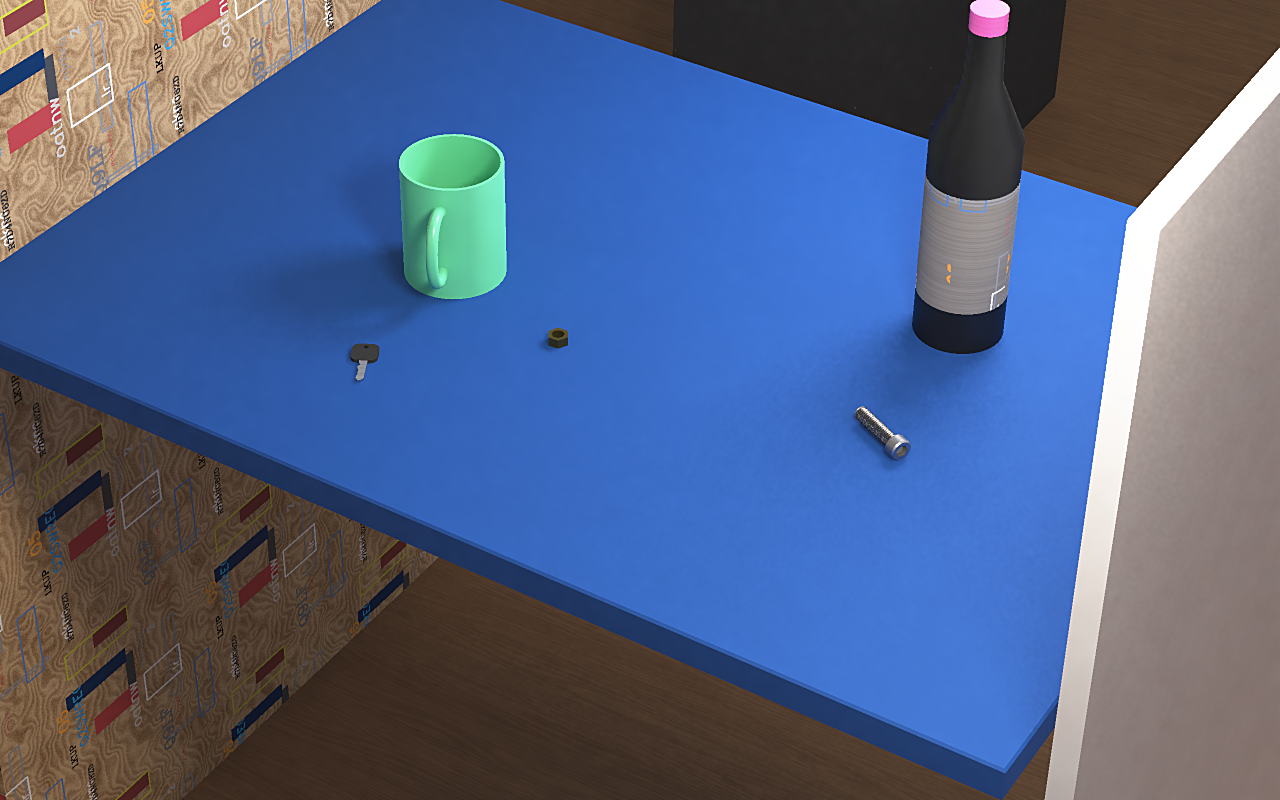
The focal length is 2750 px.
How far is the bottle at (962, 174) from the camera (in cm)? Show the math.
Actual span ≈ 7.4 cm
Endpoints: (926, 171), (1020, 181)
Span in pixels = √((1020 - 926)² + (181 - 171)²) = 95 px
Distance from the camera = focal length · actual span / span in pixels = 2750 · 7.4 / 95 = 214.2 cm
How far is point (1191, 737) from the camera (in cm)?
210.0
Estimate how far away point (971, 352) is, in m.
2.260
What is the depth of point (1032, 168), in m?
3.912
